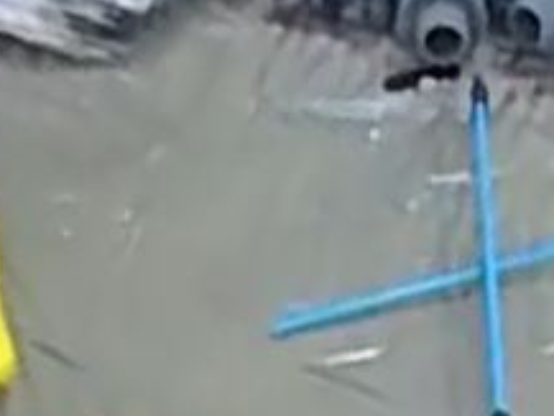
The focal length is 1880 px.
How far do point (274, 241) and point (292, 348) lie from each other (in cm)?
4.1

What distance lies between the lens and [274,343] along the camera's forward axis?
40.4 cm

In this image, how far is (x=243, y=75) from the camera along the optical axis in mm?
506

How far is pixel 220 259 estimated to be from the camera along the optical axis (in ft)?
1.41

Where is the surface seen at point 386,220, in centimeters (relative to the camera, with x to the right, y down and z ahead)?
(2.6, 0.3, 44.3)

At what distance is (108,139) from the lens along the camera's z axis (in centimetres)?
47.8

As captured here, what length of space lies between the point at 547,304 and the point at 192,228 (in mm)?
85

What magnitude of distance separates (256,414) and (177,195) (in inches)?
3.48

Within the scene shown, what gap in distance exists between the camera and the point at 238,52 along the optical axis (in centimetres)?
51.9

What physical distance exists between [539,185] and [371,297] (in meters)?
0.08

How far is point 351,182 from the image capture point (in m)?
0.46

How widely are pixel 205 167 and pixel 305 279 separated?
5.6cm

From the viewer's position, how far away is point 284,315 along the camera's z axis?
1.345ft

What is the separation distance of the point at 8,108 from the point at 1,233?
0.07 metres

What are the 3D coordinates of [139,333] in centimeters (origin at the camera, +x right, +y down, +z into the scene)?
(-2.9, 2.7, 40.6)

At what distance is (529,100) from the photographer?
49.7 cm

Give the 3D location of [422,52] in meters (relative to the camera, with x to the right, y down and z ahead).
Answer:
(0.039, -0.042, 0.509)

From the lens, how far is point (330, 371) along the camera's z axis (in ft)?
1.30
